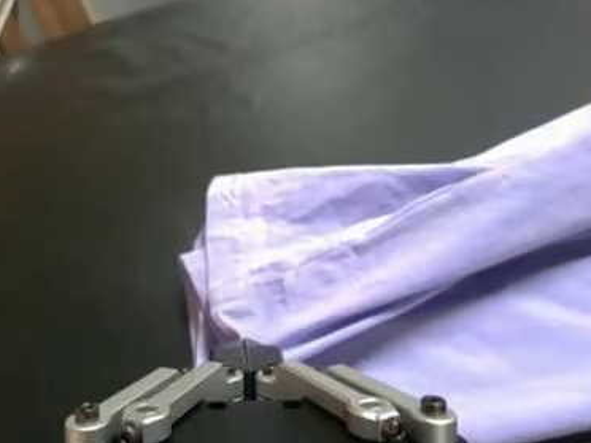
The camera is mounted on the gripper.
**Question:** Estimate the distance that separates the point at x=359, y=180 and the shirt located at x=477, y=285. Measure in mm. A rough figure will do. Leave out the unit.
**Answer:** 83

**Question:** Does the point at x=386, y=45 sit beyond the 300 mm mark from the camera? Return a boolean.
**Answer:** true

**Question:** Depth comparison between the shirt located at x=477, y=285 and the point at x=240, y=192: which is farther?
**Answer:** point at x=240, y=192

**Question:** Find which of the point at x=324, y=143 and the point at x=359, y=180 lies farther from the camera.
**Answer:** point at x=324, y=143

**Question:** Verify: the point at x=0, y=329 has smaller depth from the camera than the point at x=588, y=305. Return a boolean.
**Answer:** false

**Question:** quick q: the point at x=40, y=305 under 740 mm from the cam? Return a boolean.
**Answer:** true

